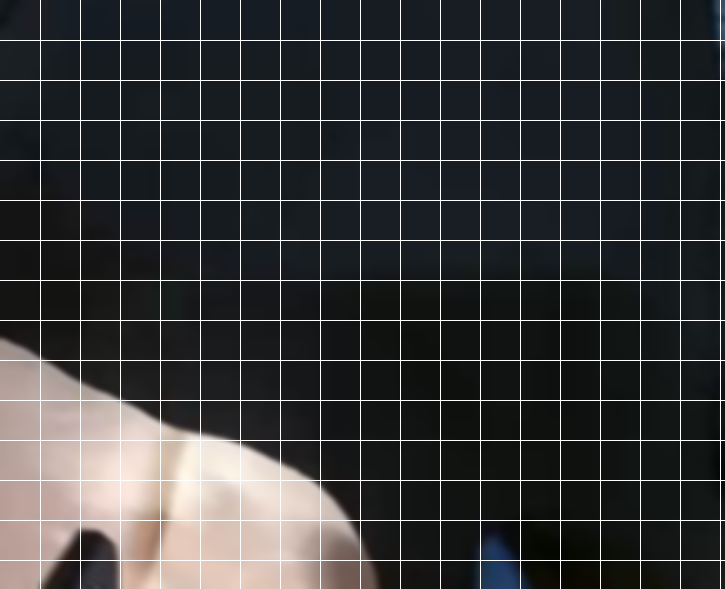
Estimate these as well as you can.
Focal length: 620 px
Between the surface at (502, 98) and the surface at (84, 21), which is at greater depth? The farther one is the surface at (84, 21).
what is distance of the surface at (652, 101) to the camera It's 14.4cm away.
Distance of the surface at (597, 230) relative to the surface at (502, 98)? It comes to 4.2cm.
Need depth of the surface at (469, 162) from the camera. Looks like 15.0cm.
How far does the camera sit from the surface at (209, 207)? Roughly 16.1cm from the viewpoint.
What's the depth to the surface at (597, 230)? Roughly 13.9cm.
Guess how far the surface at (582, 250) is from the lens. Around 13.9cm.
